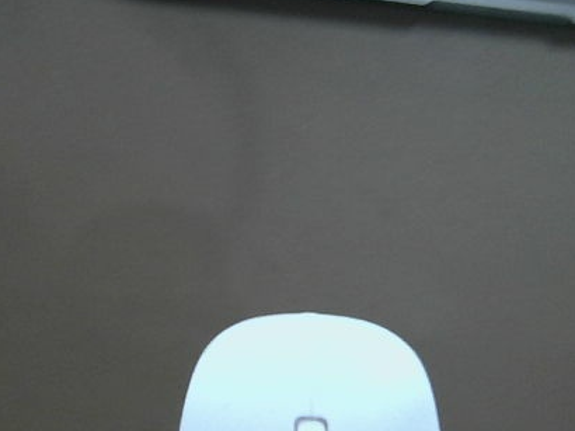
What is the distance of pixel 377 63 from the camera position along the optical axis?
242 mm

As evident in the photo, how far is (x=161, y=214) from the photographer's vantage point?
0.231m

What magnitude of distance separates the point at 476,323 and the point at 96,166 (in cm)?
14.9

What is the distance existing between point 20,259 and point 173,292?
0.180 feet

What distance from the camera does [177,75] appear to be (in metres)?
0.234

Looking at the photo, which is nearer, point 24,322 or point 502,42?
point 24,322

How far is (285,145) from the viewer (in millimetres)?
237

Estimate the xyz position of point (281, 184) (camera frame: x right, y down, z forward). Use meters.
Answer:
(-0.002, -0.011, 0.236)

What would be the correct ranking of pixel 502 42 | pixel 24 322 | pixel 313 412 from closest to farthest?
pixel 313 412
pixel 24 322
pixel 502 42

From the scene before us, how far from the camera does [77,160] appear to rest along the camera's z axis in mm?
229

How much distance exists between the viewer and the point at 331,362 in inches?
5.33

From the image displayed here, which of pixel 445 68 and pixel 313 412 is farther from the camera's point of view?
pixel 445 68

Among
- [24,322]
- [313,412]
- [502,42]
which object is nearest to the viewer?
[313,412]

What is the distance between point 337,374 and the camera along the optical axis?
0.134 meters

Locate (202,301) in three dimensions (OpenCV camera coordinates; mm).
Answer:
(-30, 31, 232)

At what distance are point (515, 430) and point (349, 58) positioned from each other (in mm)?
148

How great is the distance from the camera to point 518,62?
0.247m

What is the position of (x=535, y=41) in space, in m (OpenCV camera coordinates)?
(0.092, -0.065, 0.248)

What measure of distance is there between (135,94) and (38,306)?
8.3 centimetres

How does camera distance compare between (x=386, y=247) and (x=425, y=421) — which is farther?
(x=386, y=247)

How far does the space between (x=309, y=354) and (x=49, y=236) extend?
0.423 ft

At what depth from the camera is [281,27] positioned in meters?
0.239

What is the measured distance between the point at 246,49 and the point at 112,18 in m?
0.049
